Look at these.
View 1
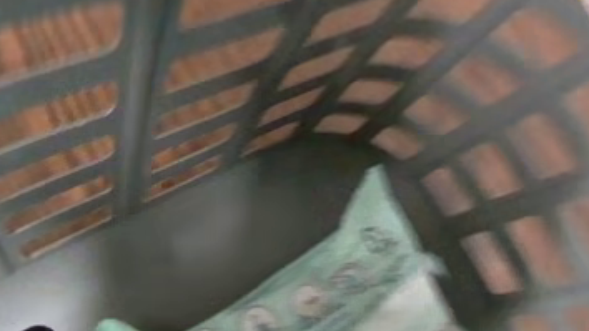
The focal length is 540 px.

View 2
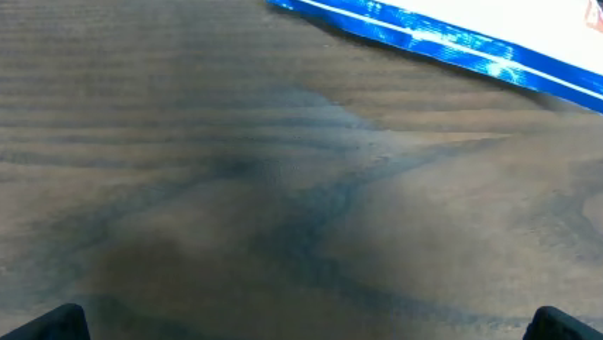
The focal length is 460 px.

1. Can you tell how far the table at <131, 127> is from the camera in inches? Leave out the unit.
7.2
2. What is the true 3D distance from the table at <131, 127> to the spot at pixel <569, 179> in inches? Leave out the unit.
7.1
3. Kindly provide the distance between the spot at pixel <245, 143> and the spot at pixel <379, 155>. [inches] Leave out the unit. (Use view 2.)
2.1
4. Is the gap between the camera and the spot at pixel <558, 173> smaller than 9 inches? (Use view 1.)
yes
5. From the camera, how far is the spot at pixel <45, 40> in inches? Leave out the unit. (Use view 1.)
3.0
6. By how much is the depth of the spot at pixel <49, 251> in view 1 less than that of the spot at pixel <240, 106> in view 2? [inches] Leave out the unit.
1.2
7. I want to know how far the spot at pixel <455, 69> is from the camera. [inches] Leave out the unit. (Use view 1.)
6.6
